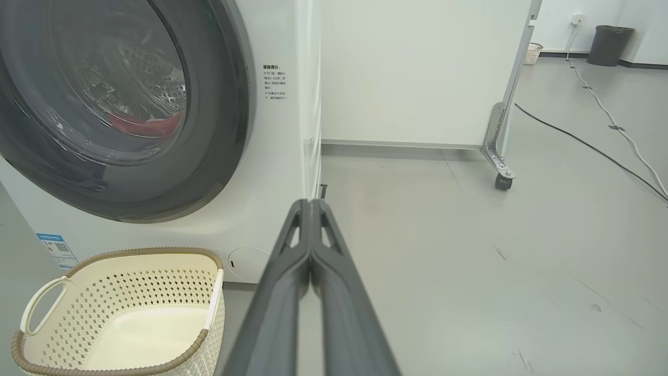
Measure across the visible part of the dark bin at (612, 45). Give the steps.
True size ≈ 22.6 cm
Edges: (593, 40), (624, 49)
Size in pixels = √((624 − 593)² + (49 − 40)²) = 32 px
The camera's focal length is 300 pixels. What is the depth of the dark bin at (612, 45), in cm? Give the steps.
Distance from the camera = focal length × true size / size in pixels = 300 × 22.6 / 32 = 211.9 cm
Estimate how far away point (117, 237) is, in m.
0.600
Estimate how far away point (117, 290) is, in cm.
59.8
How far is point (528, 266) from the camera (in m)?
0.694
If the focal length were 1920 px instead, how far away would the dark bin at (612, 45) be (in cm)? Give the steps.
Distance from the camera = focal length × true size / size in pixels = 1920 × 22.6 / 32 = 1356.0 cm
